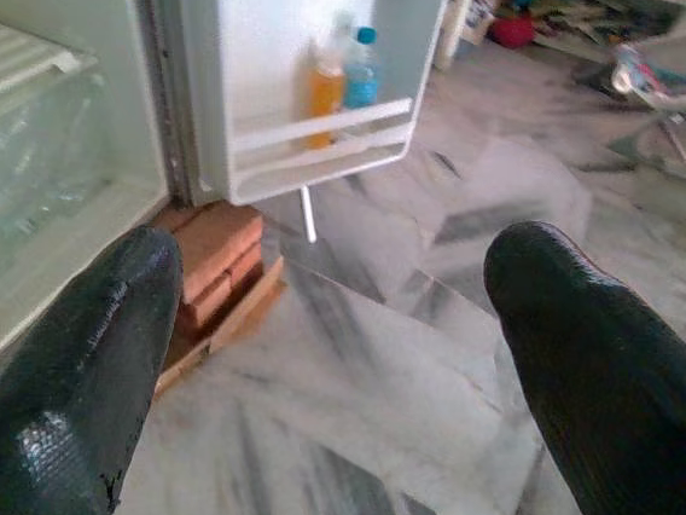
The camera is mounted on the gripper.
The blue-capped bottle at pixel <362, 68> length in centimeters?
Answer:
11.6
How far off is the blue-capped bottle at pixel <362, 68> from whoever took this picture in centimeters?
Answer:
72.5
